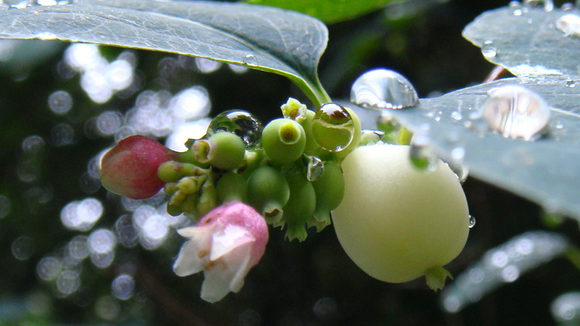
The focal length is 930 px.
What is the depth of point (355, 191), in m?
0.073
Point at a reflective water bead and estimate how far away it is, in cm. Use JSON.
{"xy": [516, 112], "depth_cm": 6.5}
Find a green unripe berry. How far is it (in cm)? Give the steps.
Position in the image: (400, 214)
Edge pixels: (346, 157), (445, 263)
Apparent size = sqrt((445 - 346)^2 + (263 - 157)^2) = 145 px
Real size: about 1.1 cm
Distance from the camera = focal length * real size / apparent size = 930 * 1.1 / 145 = 7.1 cm
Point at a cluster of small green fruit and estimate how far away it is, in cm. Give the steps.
Position in the image: (268, 167)
Edge pixels: (163, 181), (359, 141)
Apparent size = sqrt((359 - 163)^2 + (181 - 141)^2) = 200 px
Real size: about 1.6 cm
Distance from the camera = focal length * real size / apparent size = 930 * 1.6 / 200 = 7.4 cm
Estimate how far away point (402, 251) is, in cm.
7.2
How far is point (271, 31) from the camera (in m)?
0.083
